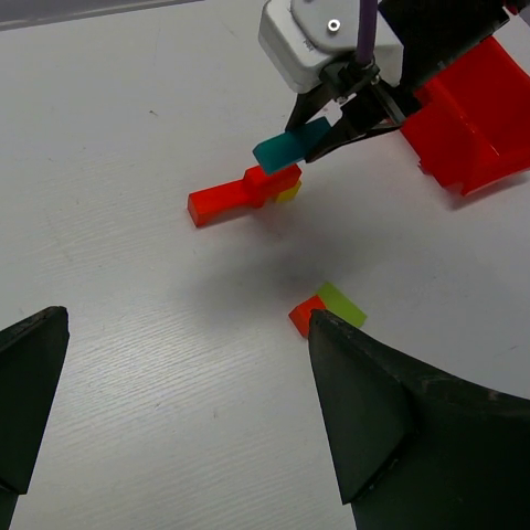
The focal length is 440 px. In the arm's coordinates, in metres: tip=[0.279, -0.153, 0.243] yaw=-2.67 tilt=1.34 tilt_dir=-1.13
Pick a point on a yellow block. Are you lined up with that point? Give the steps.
Yellow block: pixel (287, 195)
Going straight down, the gripper lands at: (155, 412)
Gap right in the image ~ 0.124 m
Gap up in the image ~ 0.215 m
Image right, in the arm's axes = (cos(yaw), sin(yaw)) = (cos(-2.67), sin(-2.67)) = (-0.891, -0.454)
Image up, in the arm's axes = (-sin(yaw), cos(yaw)) = (0.454, -0.891)
Move = gap right * image right + gap up * image up = 0.124 * (-0.891, -0.454) + 0.215 * (0.454, -0.891) = (-0.013, -0.248) m
New position = tip + move = (0.279, -0.153) + (-0.013, -0.248) = (0.266, -0.401) m
Distance to move = sqrt((-0.013)**2 + (-0.248)**2) = 0.248 m
Lined up (within 0.02 m)? 0.248 >= 0.02, so no
